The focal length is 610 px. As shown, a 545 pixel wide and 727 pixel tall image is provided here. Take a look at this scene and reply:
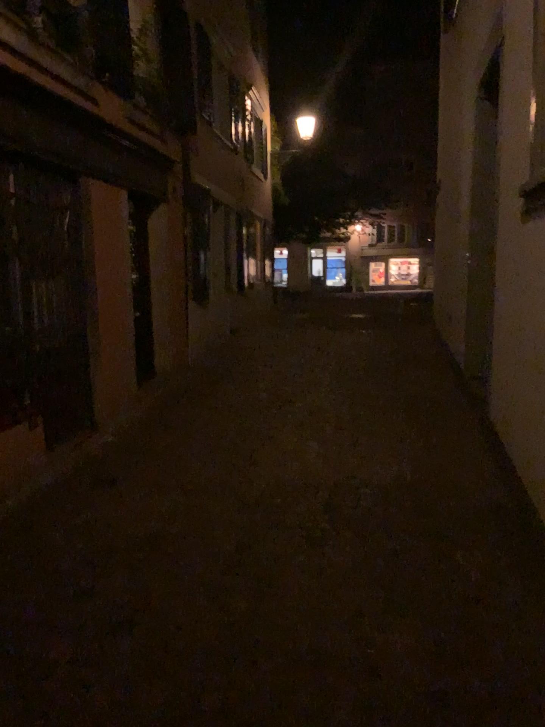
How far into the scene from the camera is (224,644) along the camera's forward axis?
2.50m

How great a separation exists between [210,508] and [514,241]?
8.46ft

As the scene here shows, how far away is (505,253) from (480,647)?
8.69 ft

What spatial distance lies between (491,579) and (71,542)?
2185mm

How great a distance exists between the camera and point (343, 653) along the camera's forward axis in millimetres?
2400

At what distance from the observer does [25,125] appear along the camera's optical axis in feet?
13.2

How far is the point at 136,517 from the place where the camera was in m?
3.66

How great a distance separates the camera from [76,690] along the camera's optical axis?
7.43 feet

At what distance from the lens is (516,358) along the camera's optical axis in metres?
3.83

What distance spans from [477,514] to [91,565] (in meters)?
2.15

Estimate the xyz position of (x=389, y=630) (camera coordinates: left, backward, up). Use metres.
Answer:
(-0.49, -2.52, -1.13)

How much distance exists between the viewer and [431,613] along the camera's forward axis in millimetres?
2615

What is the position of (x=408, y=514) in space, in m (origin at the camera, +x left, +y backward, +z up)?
(-0.81, -3.58, -0.93)

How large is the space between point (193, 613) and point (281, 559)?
1.96ft

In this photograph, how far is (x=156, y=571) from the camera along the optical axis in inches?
121

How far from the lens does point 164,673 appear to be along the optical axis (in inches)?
92.4

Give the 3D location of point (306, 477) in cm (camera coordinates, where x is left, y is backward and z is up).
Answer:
(-24, -422, -84)
